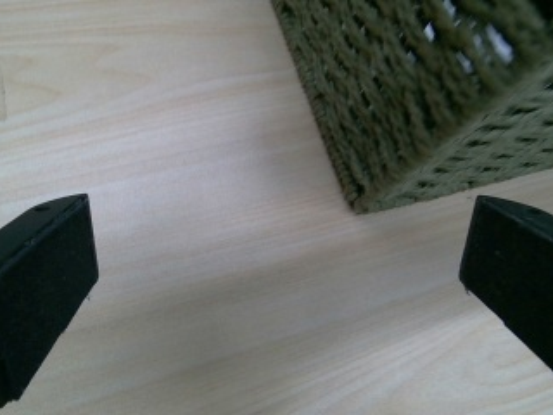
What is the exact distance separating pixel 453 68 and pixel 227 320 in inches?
4.56

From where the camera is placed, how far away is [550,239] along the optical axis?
7.3 centimetres

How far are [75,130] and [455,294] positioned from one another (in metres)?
0.18

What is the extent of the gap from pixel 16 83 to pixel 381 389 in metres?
0.21

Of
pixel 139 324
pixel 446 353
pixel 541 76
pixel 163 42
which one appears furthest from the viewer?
pixel 163 42

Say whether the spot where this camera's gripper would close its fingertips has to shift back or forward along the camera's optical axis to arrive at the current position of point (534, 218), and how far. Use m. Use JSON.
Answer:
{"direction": "back", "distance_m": 0.032}

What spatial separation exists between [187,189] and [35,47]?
0.10 meters

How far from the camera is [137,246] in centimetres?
15.0

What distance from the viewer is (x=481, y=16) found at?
0.10 m

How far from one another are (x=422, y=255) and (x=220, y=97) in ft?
0.40

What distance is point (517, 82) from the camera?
9.4cm

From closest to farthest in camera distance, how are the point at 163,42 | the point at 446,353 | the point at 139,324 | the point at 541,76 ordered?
the point at 541,76 → the point at 139,324 → the point at 446,353 → the point at 163,42

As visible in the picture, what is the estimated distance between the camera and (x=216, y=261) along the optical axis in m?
0.15

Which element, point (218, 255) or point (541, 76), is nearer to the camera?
point (541, 76)

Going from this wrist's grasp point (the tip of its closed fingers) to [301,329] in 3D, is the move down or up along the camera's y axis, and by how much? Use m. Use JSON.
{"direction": "down", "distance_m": 0.047}

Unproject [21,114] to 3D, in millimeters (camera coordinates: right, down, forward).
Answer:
(-113, -41, 158)

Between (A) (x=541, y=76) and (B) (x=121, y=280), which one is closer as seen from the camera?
(A) (x=541, y=76)

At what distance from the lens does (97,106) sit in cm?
16.7

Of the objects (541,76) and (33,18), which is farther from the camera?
(33,18)

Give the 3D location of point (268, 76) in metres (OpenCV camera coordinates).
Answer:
(-0.004, -0.066, 0.191)

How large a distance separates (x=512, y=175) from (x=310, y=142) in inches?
4.05

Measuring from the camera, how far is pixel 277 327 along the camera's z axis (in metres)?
0.15

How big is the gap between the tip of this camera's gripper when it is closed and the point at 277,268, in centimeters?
5.3

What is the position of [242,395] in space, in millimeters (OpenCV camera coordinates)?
(-13, 71, 140)

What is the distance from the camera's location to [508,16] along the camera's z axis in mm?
92

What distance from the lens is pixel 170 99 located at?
17.5 cm

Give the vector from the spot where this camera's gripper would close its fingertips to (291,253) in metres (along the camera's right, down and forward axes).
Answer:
(0.003, 0.018, 0.051)
